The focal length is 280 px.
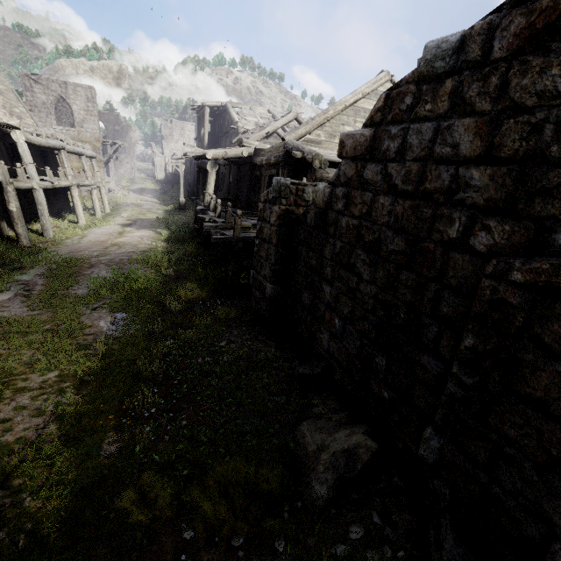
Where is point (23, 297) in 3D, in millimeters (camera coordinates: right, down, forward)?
(-6746, 448, 7355)

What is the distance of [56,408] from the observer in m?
4.05

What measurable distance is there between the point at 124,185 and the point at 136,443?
50302 mm

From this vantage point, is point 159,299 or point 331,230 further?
point 159,299

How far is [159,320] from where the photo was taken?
6.77m

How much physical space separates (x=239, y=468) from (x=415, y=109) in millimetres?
4784

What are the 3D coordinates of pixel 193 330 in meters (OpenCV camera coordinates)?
(-2.02, 1.16, 6.48)

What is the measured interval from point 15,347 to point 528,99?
8.06 metres

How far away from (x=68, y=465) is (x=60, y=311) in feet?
14.4

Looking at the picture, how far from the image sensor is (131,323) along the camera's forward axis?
6500 millimetres

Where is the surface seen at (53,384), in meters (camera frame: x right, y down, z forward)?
(-3.65, 1.67, 4.50)

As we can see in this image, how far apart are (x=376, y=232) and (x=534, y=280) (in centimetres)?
198

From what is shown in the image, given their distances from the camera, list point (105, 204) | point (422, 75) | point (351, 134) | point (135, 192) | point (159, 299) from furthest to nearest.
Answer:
point (135, 192), point (105, 204), point (159, 299), point (351, 134), point (422, 75)

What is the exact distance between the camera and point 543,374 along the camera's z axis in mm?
2141

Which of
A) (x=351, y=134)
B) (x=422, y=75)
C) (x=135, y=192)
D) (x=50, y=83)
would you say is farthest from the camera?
(x=135, y=192)

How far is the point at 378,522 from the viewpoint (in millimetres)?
3131

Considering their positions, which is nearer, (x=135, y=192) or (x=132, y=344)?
(x=132, y=344)

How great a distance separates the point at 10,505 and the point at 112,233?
15.6 meters

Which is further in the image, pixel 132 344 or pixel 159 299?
pixel 159 299

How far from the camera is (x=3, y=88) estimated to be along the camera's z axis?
16250 millimetres

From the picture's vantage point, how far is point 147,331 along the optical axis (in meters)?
6.42

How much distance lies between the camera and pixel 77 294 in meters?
7.79

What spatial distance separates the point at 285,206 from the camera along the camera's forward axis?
588 centimetres
